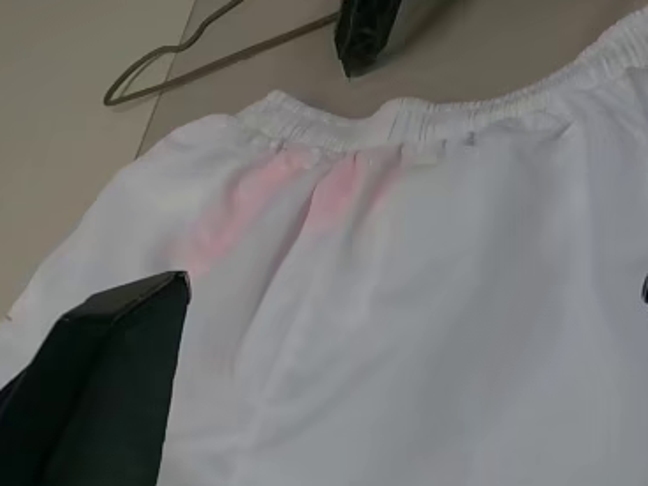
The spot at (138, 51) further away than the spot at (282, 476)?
Yes
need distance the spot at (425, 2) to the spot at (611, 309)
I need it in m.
roughly 0.224 meters
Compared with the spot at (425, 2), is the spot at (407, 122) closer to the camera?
Yes
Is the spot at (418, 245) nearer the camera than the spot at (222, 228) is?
Yes
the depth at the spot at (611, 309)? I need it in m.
It's about 0.217 meters away.
